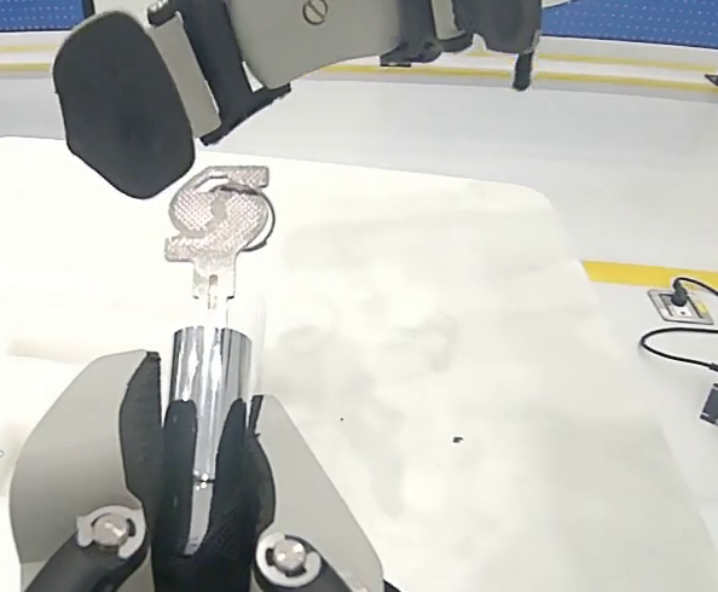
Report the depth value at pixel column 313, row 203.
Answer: 57.2 cm
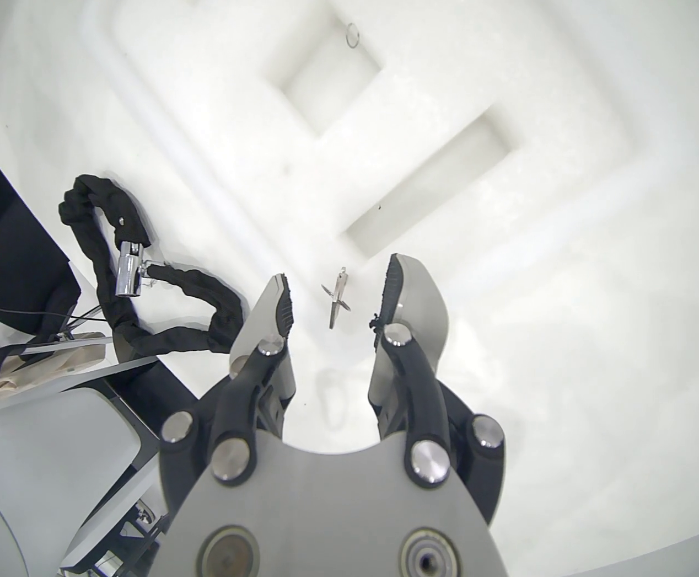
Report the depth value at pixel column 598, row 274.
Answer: 15.4 cm
